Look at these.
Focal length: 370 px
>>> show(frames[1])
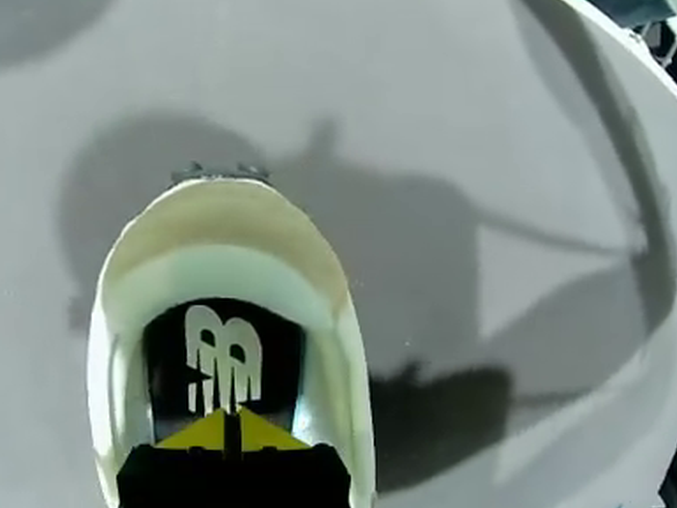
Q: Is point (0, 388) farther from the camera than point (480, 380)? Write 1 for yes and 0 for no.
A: 0
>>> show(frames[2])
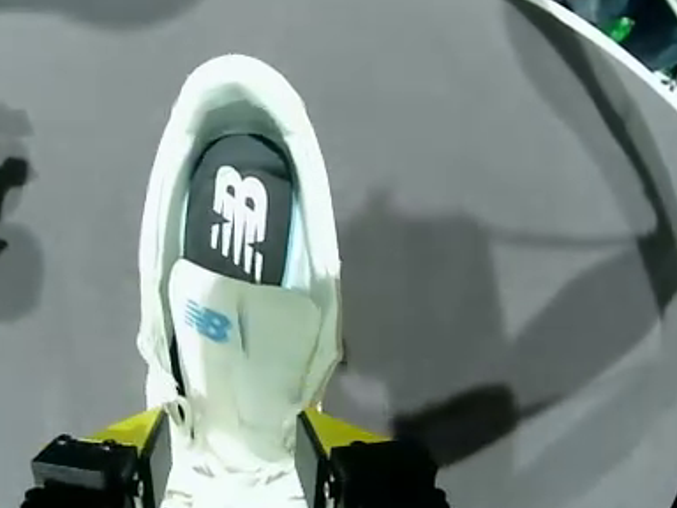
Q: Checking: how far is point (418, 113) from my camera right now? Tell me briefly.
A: Looking through the camera, point (418, 113) is about 10.6 inches away.
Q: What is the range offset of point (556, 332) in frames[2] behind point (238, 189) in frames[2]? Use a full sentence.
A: With point (238, 189) in frames[2] set to zero depth, point (556, 332) in frames[2] sits at 4.7 inches.
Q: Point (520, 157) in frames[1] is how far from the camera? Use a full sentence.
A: In camera coordinates, point (520, 157) in frames[1] has a depth of 9.0 inches.
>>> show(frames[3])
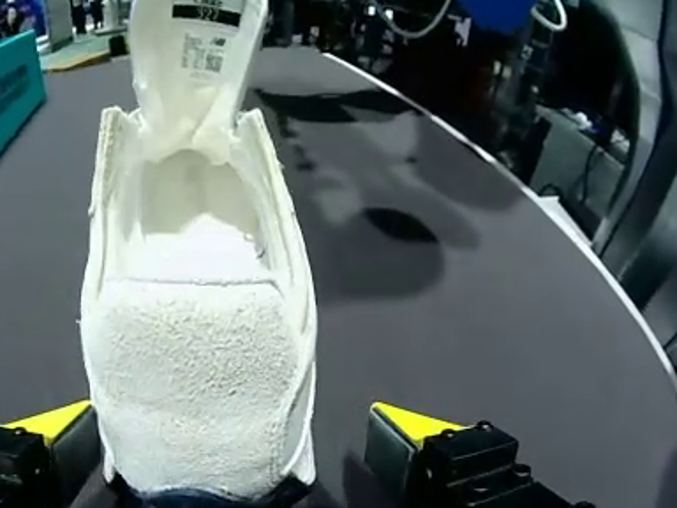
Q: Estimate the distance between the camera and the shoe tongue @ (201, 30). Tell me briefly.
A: The shoe tongue @ (201, 30) is at a depth of 6.1 inches.
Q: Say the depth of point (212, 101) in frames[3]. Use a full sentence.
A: The estimated depth of point (212, 101) in frames[3] from the camera is 7.2 inches.
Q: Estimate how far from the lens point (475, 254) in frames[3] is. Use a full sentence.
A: Along the camera's viewing axis, point (475, 254) in frames[3] is 11.6 inches out.
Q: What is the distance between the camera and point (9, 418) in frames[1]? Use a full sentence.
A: From the lens, point (9, 418) in frames[1] is about 5.1 inches away.
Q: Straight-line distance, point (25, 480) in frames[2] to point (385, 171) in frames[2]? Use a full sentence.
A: The real-world distance between point (25, 480) in frames[2] and point (385, 171) in frames[2] is approximately 15.0 inches.
